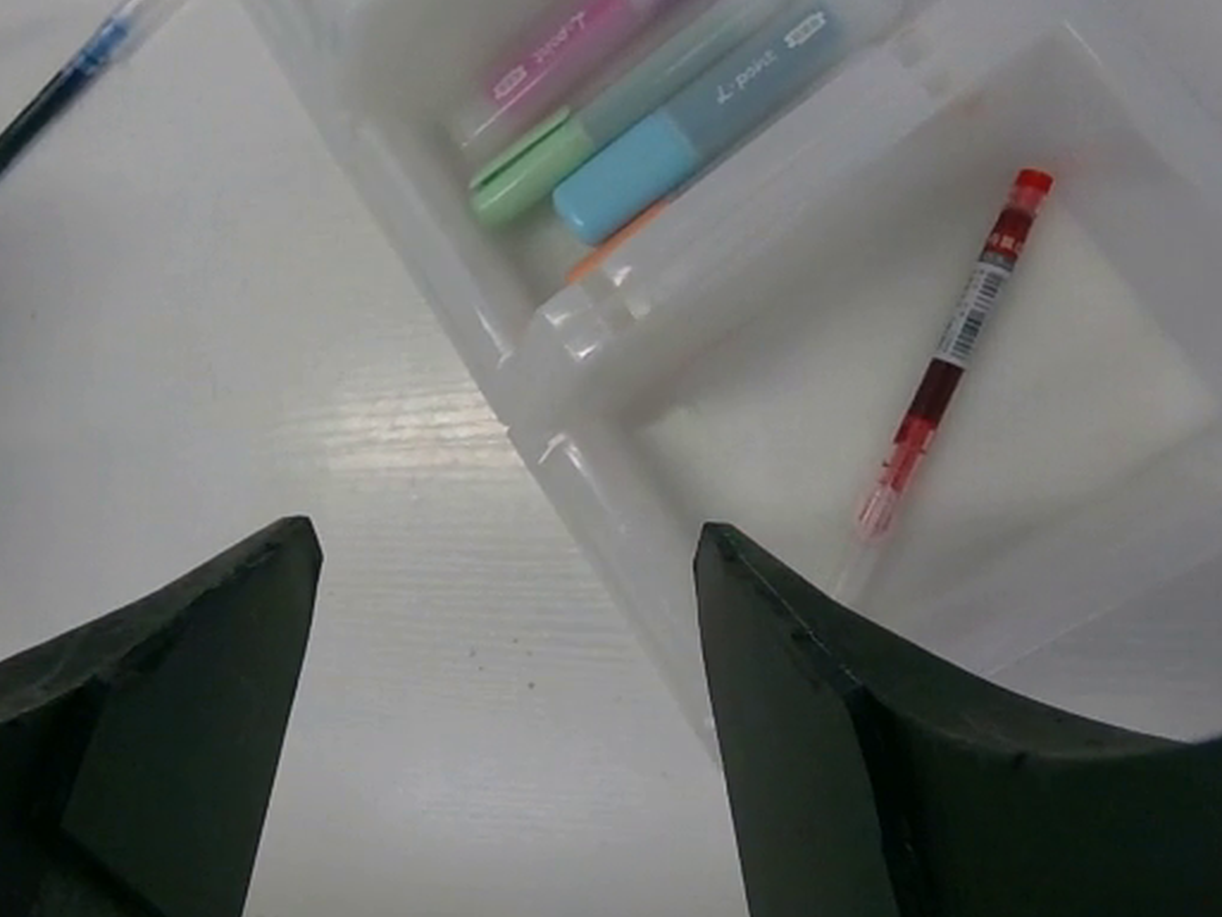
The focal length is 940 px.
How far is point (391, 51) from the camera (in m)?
0.279
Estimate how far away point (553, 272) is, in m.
0.312
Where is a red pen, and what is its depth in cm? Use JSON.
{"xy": [1011, 232], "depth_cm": 26.3}
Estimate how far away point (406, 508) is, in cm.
33.7
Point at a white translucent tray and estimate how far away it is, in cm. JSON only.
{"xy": [725, 375], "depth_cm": 29.6}
